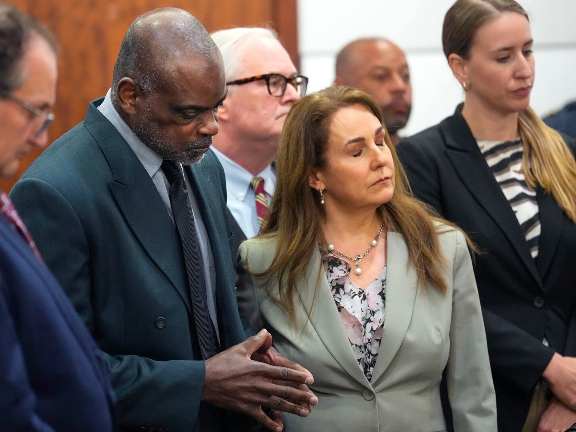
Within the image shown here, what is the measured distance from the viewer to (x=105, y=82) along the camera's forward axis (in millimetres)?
7012

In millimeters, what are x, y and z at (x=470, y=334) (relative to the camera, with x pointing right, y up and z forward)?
(454, -295, 3725)

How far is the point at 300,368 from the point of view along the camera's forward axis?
128 inches

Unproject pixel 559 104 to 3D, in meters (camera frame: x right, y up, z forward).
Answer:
(1.44, 0.59, 7.96)

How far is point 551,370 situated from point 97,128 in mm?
1501

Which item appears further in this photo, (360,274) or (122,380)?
(360,274)

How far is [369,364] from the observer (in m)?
3.61

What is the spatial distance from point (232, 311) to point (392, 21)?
4.19 m

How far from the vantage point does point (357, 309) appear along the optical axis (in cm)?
369

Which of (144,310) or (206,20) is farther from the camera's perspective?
(206,20)

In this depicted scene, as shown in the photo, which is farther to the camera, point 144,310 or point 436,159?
point 436,159

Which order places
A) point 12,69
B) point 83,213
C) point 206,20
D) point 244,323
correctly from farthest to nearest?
point 206,20 > point 244,323 > point 83,213 > point 12,69

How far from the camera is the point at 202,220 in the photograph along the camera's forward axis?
3424 millimetres

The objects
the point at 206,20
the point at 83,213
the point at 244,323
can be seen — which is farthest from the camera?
the point at 206,20

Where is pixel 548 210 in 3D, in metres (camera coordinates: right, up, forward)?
(0.73, 0.02, 4.21)

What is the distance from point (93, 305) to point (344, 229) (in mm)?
1126

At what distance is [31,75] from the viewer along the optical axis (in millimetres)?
2120

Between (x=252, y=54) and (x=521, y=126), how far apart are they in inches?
36.2

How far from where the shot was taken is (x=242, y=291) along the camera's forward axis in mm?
3876

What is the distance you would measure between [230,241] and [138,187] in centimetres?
70

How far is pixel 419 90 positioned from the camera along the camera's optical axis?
745cm

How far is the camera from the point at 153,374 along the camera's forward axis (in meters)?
2.93

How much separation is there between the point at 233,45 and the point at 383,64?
4.79ft
